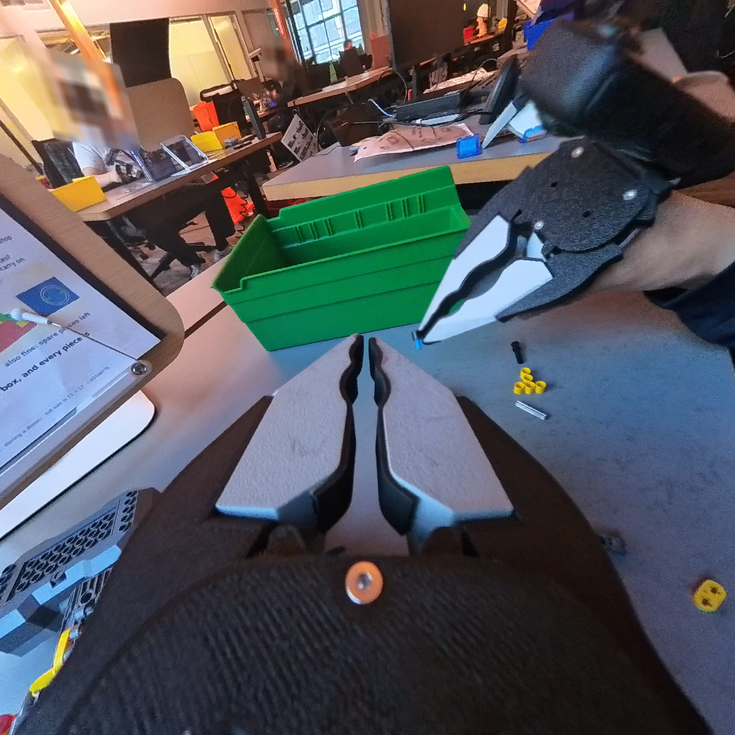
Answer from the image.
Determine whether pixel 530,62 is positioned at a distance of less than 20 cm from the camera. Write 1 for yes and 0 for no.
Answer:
1
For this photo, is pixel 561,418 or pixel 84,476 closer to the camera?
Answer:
pixel 561,418
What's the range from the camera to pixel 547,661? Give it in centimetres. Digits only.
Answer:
4.2
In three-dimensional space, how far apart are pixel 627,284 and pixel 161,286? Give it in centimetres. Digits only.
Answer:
299.5
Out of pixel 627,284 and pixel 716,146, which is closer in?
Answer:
pixel 716,146
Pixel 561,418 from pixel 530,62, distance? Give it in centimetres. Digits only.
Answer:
21.3
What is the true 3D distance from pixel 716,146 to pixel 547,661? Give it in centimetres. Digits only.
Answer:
23.5
